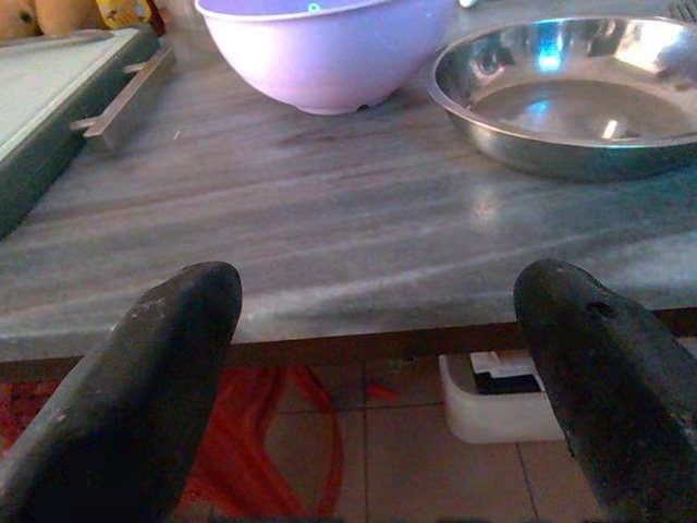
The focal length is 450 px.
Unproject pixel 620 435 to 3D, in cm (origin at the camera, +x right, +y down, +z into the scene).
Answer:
(3.9, 2.6, 6.4)

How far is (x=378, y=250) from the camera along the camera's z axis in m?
0.166

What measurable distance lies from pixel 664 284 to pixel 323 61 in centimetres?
16.1

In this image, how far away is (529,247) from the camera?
15.9 centimetres

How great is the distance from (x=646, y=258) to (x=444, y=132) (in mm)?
109

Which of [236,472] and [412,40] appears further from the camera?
[236,472]

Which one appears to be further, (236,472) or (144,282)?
(236,472)

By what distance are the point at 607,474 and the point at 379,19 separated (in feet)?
0.606

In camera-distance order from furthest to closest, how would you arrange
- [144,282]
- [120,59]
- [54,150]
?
1. [120,59]
2. [54,150]
3. [144,282]

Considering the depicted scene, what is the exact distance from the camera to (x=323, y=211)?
18.7 cm

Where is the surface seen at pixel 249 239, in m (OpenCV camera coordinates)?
(-0.043, -0.009, 0.180)

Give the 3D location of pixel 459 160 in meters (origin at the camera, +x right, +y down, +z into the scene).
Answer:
(0.047, -0.046, 0.202)

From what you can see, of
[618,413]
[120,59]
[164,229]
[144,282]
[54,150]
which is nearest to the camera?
[618,413]

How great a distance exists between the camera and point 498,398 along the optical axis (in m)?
0.640

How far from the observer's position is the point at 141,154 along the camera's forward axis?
24.7cm

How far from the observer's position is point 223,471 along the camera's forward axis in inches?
15.58

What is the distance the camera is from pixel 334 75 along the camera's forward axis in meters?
0.207

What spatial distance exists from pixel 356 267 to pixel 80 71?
278 millimetres

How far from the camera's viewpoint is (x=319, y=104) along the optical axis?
0.756 feet

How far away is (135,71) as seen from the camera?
0.320 m

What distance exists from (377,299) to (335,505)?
70.0 cm

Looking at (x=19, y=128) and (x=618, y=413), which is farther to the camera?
(x=19, y=128)

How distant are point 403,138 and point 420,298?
10.3cm
